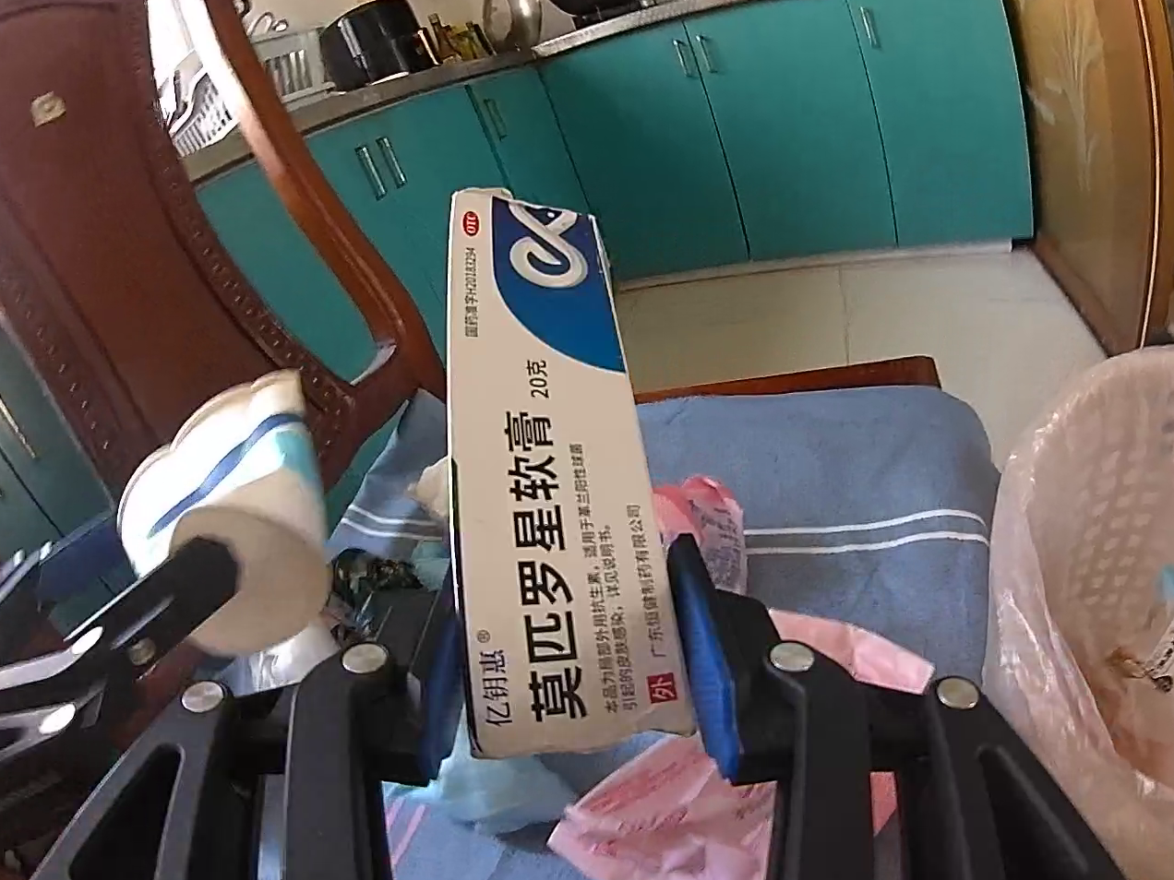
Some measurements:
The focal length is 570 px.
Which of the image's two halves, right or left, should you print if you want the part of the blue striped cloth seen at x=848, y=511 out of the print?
left
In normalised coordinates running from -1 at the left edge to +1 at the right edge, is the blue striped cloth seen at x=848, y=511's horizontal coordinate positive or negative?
positive
